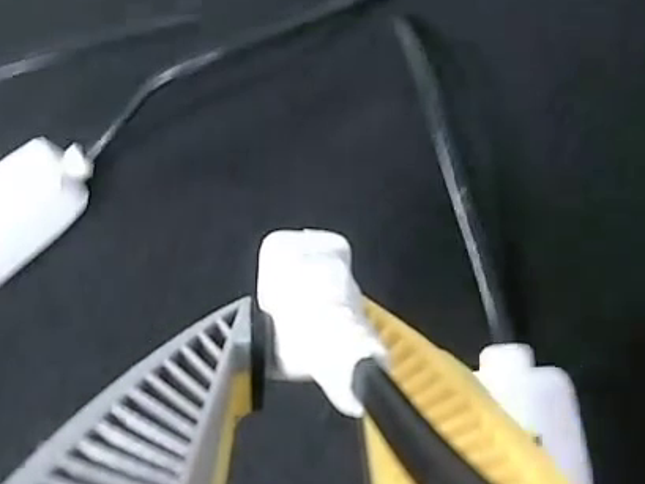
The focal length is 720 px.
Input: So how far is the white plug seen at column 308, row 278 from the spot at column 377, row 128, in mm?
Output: Estimated: 113 mm.
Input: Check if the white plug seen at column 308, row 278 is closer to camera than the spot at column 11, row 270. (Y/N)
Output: Y
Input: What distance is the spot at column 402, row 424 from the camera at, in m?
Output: It's roughly 0.094 m from the lens.
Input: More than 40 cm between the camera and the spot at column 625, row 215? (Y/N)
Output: N
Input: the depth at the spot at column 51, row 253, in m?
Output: 0.257 m.
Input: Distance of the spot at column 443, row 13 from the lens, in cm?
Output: Estimated at 23.7 cm.
